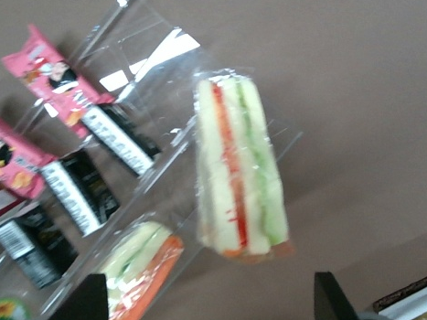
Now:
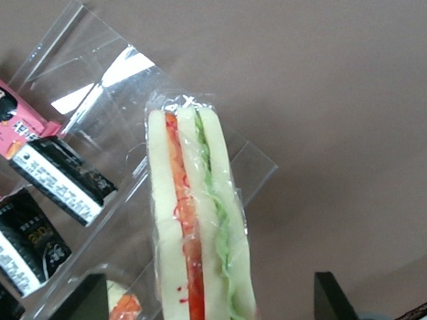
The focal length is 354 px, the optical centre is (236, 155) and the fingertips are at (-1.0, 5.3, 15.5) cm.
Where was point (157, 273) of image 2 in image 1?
[206, 208]
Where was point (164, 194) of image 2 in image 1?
[213, 144]
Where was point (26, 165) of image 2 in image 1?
[91, 125]
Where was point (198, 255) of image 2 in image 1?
[242, 189]
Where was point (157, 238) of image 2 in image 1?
[208, 177]
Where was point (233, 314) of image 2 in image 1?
[270, 233]
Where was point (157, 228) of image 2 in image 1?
[209, 169]
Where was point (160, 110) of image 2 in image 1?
[207, 80]
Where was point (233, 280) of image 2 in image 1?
[269, 208]
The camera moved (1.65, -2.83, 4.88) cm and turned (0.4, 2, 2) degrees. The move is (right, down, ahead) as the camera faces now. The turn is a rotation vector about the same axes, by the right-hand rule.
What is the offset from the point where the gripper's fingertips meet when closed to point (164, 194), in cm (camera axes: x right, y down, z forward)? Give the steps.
Same point in image 1: (213, 144)
Lens distortion: small
Without the rotation = (213, 144) rotated by (-0.4, -2, -2) degrees = (200, 147)
Disparity in y = 147 - 194 = -47 px
Pixels from centre = 147 - 155 = -8 px
Depth = (focal length × move down - pixels from centre × move ahead) / disparity = (354 × (-2.83) - (-8) × 4.88) / (-47) = (-1001.82 - (-39.04)) / (-47) = -962.78 / (-47) = 20.5 cm
Right of the camera = (x - centre x) × depth / focal length = (164 - 236) × 20.5 / 354 = -4.2 cm
Down from the camera = (y - centre y) × depth / focal length = (194 - 155) × 20.5 / 354 = 2.3 cm
Offset = (right, down, depth) - fingertips = (-4.2, 2.3, 20.5) - (-1.0, 5.3, 15.5) = (-3.2, -3.0, 5.0) cm
Would closing now pinch that exact spot? no
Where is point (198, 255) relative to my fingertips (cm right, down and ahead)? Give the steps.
Same point in image 1: (242, 189)
Lens distortion: small
Without the rotation = (242, 189) rotated by (-0.4, -2, -2) degrees = (231, 191)
Disparity in y = 191 - 255 = -64 px
Pixels from centre = 191 - 155 = 36 px
Depth = (focal length × move down - pixels from centre × move ahead) / disparity = (354 × (-2.83) - 36 × 4.88) / (-64) = (-1001.82 - 175.68) / (-64) = -1177.5 / (-64) = 18.4 cm
Right of the camera = (x - centre x) × depth / focal length = (198 - 236) × 18.4 / 354 = -2.0 cm
Down from the camera = (y - centre y) × depth / focal length = (255 - 155) × 18.4 / 354 = 5.2 cm
Offset = (right, down, depth) - fingertips = (-2.0, 5.2, 18.4) - (-1.0, 5.3, 15.5) = (-1.0, -0.1, 2.9) cm
Would closing now pinch that exact spot? no
